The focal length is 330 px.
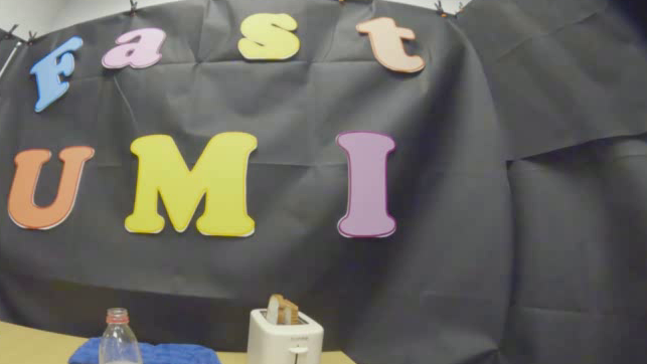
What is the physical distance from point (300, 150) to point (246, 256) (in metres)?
0.346

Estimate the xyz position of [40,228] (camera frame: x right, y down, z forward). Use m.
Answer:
(-0.860, 0.125, 0.710)

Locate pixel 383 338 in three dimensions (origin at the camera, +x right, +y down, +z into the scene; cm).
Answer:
(18.2, 44.1, 74.6)

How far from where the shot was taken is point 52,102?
0.868 meters

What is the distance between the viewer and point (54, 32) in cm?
99.1

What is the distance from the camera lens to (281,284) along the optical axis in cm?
76.9

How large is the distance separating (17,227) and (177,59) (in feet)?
2.776

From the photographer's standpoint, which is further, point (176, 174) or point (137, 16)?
point (137, 16)

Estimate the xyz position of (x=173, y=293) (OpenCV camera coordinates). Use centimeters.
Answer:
(-38.0, 32.2, 72.3)

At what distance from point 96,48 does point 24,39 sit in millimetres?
655

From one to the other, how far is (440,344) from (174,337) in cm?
72.6

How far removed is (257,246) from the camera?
78.1cm

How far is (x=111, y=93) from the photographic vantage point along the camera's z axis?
0.886m

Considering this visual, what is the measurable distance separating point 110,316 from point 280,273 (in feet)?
1.589

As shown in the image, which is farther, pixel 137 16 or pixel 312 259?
pixel 137 16

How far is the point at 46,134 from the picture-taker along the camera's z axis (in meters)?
0.824

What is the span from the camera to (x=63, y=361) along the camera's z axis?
0.445 meters

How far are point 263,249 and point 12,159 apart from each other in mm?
1001

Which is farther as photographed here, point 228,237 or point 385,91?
point 385,91

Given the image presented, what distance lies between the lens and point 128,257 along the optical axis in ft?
2.402

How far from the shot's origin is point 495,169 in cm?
83.0
